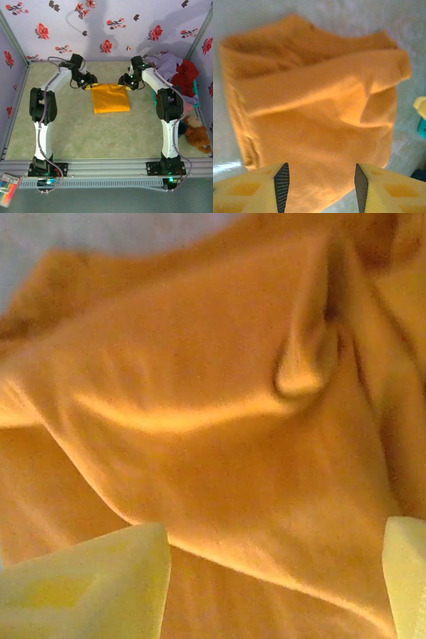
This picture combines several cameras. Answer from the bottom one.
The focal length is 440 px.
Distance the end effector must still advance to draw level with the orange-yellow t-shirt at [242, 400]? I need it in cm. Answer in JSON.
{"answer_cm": 3.6}
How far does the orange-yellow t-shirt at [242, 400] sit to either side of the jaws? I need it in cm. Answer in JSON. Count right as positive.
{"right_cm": -0.9}
